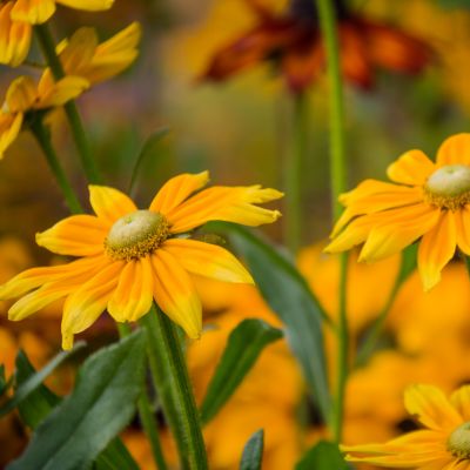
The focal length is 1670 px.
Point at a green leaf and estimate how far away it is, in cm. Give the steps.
Pixel: (287, 304)
Opposite edges: (235, 225), (327, 420)
Size in the image = sqrt((327 - 235)^2 + (420 - 225)^2) = 216 px
Real size: about 7.7 cm
Depth = focal length * real size / size in the image = 1670 * 7.7 / 216 = 59.5 cm
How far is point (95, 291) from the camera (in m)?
0.436
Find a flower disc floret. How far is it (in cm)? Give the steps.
Pixel: (136, 235)
Opposite edges: (106, 249), (166, 221)
Size in the image = sqrt((166 - 106)^2 + (249 - 221)^2) = 66 px
Real size: about 1.8 cm
Depth = focal length * real size / size in the image = 1670 * 1.8 / 66 = 45.5 cm
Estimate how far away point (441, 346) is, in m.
0.712
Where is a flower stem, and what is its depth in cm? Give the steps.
Pixel: (69, 105)
Opposite edges: (40, 25), (95, 182)
Size in the image = sqrt((95 - 40)^2 + (182 - 25)^2) = 166 px
Real size: about 5.0 cm
Depth = focal length * real size / size in the image = 1670 * 5.0 / 166 = 50.3 cm
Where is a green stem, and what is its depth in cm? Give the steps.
Pixel: (295, 176)
Opposite edges: (291, 254), (300, 93)
Size in the image = sqrt((300 - 291)^2 + (254 - 93)^2) = 161 px
Real size: about 7.0 cm
Depth = focal length * real size / size in the image = 1670 * 7.0 / 161 = 72.6 cm
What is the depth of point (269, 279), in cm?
60.0
